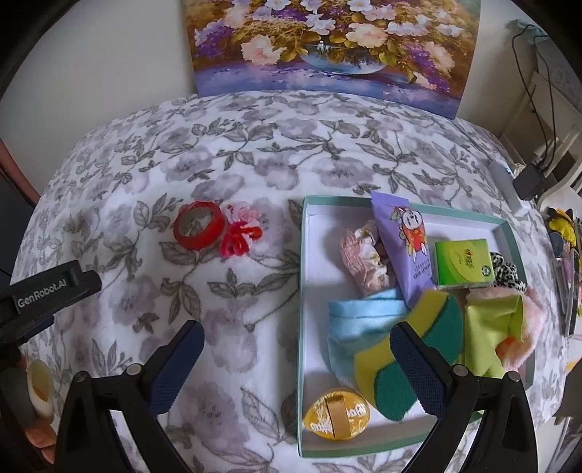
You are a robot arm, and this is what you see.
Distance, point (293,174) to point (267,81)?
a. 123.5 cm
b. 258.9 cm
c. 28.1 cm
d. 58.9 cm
c
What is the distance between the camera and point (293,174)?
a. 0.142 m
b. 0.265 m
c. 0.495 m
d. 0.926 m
b
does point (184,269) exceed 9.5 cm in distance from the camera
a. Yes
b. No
a
